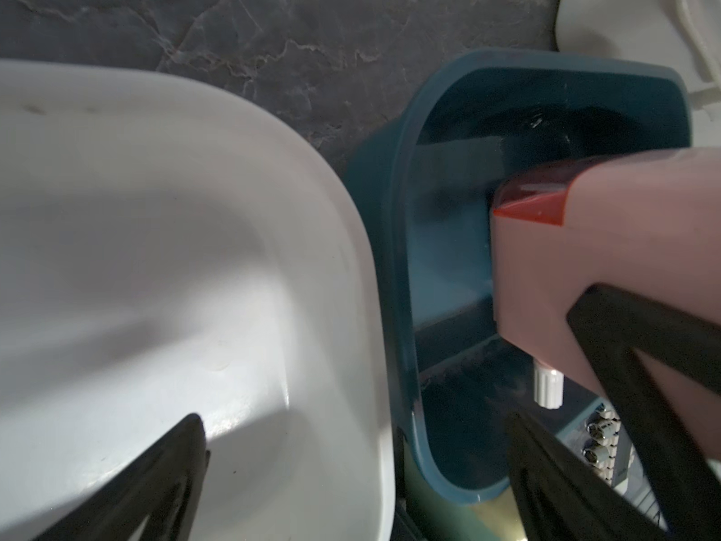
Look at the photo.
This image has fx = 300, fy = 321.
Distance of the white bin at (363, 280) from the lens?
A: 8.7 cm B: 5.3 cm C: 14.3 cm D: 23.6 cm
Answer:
A: 8.7 cm
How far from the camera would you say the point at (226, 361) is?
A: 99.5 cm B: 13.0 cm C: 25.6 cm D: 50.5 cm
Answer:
B: 13.0 cm
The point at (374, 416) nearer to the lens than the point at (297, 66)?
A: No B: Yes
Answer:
B: Yes
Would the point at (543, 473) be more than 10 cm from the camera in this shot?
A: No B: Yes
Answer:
A: No
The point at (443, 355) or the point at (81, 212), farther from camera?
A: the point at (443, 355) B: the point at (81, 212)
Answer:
A: the point at (443, 355)
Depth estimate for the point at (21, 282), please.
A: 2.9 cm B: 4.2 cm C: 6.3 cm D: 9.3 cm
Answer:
D: 9.3 cm
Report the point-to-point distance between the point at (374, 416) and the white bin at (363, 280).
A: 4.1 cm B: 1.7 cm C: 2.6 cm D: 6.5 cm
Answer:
A: 4.1 cm
